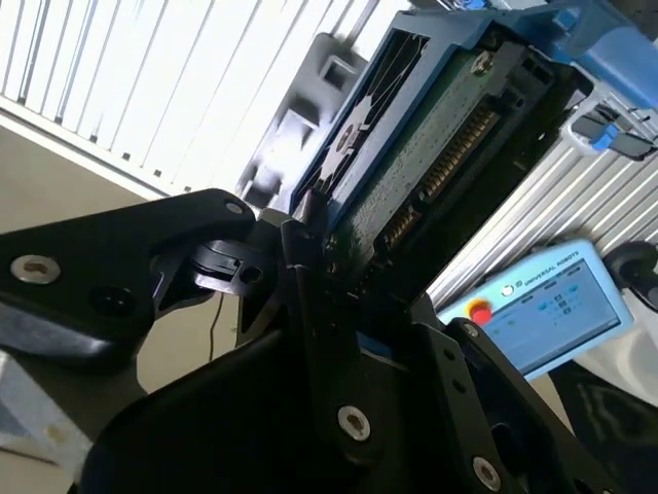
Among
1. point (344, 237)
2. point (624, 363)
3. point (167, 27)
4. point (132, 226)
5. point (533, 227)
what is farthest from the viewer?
point (624, 363)

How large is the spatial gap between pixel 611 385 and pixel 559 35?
109.1 cm

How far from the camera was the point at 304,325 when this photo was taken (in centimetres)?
8.5

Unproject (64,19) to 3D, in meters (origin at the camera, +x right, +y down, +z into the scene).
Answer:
(-0.276, -0.237, 0.423)

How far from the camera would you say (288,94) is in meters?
0.46

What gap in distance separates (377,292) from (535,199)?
49.1 cm

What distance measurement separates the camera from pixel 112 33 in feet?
1.41

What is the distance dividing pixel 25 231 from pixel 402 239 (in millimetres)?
83

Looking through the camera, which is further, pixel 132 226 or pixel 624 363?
pixel 624 363

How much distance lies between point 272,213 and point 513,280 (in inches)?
19.75

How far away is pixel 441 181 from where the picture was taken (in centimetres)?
10.2

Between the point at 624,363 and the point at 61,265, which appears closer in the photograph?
the point at 61,265

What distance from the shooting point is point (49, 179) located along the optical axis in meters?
1.37

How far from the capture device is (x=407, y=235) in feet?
0.35

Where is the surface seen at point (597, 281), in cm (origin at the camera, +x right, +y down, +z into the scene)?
(37.8, 5.1, 56.3)

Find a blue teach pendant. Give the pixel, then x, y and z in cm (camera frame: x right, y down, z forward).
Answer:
[545, 309], at (31.7, 9.3, 58.7)

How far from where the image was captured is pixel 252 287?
0.12 metres

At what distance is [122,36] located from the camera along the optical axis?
0.43 meters
